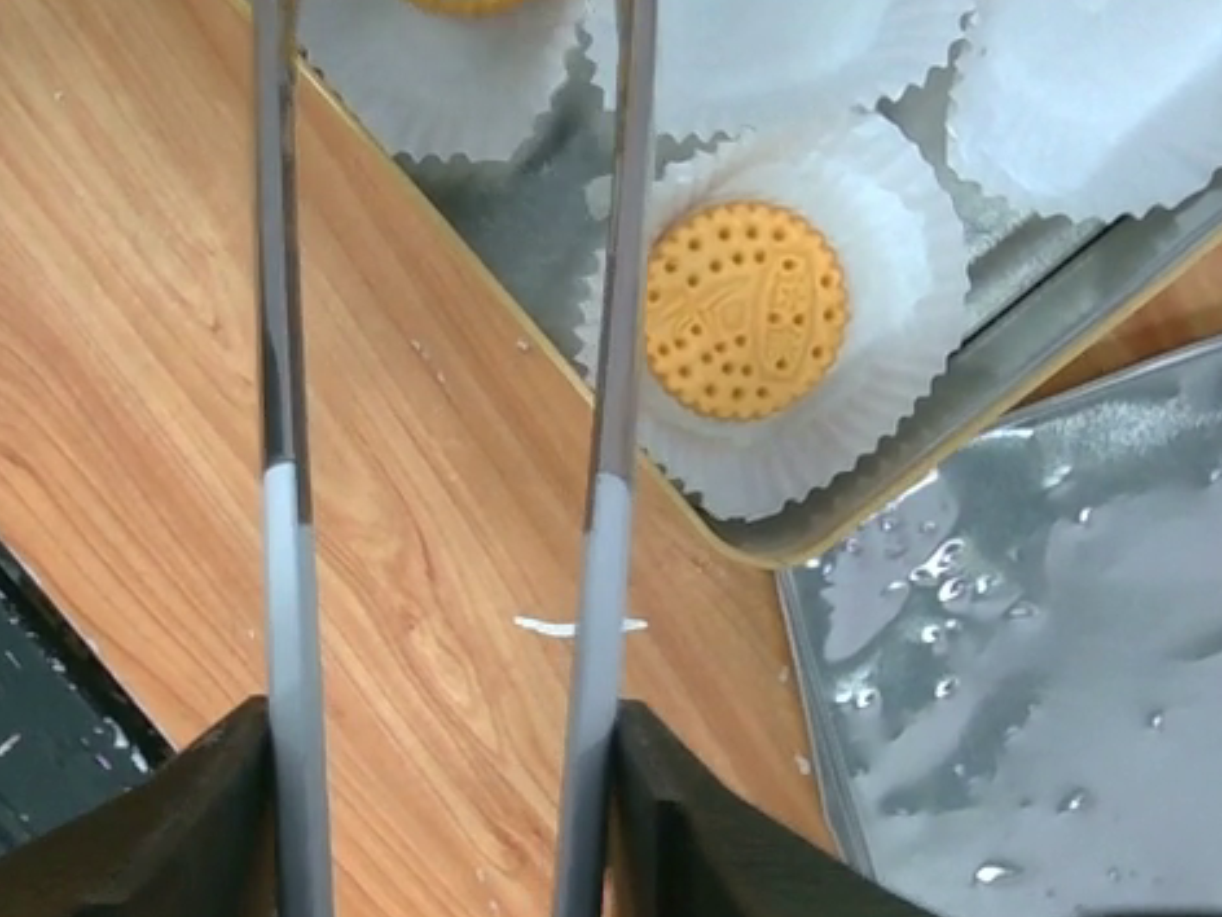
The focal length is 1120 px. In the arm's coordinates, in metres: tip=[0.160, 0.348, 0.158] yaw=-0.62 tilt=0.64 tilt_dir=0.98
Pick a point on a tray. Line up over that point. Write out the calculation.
Tray: pixel (1192, 646)
Spot straight below the gripper: (481, 531)
Offset right in the image ≈ 0.184 m
Offset up in the image ≈ -0.029 m
Image right, in the arm's axes = (cos(yaw), sin(yaw)) = (cos(-0.62), sin(-0.62)) = (0.814, -0.581)
Image up, in the arm's axes = (-sin(yaw), cos(yaw)) = (0.581, 0.814)
Move = offset right × image right + offset up × image up = 0.184 × (0.814, -0.581) + (-0.029) × (0.581, 0.814) = (0.133, -0.131) m
New position = tip + move = (0.160, 0.348) + (0.133, -0.131) = (0.293, 0.217) m
Distance to move = √(0.133² + (-0.131)²) = 0.187 m
Lined up before moving (within 0.02 m)? 0.187 ≥ 0.02, so no
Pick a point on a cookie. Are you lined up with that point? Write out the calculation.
Cookie: pixel (749, 312)
Spot straight below the gripper: (481, 531)
Offset right in the image ≈ 0.062 m
Offset up in the image ≈ 0.054 m
Image right, in the arm's axes = (cos(yaw), sin(yaw)) = (cos(-0.62), sin(-0.62)) = (0.814, -0.581)
Image up, in the arm's axes = (-sin(yaw), cos(yaw)) = (0.581, 0.814)
Move = offset right × image right + offset up × image up = 0.062 × (0.814, -0.581) + 0.054 × (0.581, 0.814) = (0.082, 0.008) m
New position = tip + move = (0.160, 0.348) + (0.082, 0.008) = (0.242, 0.356) m
Distance to move = √(0.082² + 0.008²) = 0.082 m
Lined up (within 0.02 m)? 0.082 ≥ 0.02, so no
